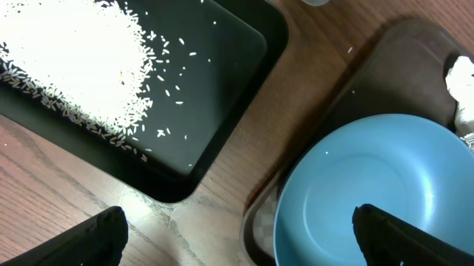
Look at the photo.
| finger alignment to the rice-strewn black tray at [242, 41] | 0.004 meters to the right, 0.051 meters up |
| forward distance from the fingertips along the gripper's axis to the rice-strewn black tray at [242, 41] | 0.173 meters |
